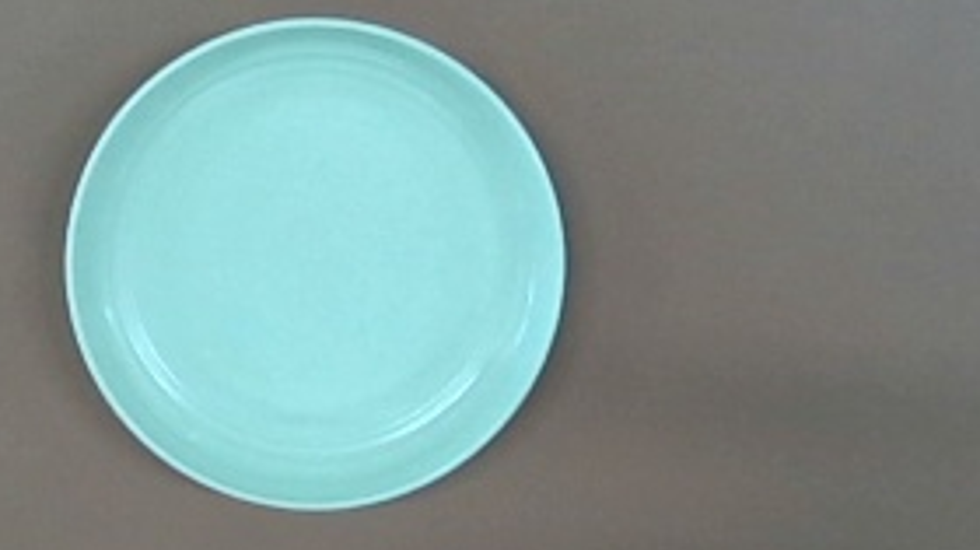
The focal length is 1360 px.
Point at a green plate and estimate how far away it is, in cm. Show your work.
Position in the image: (316, 264)
Endpoints: (64, 266), (568, 266)
Apparent span = 568 − 64 = 504 px
Physical span ≈ 20.1 cm
Depth = focal length × physical span ÷ apparent span = 1360 × 20.1 ÷ 504 = 54.2 cm
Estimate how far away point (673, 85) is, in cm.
54.6
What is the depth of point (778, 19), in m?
0.539
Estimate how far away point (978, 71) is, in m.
0.544
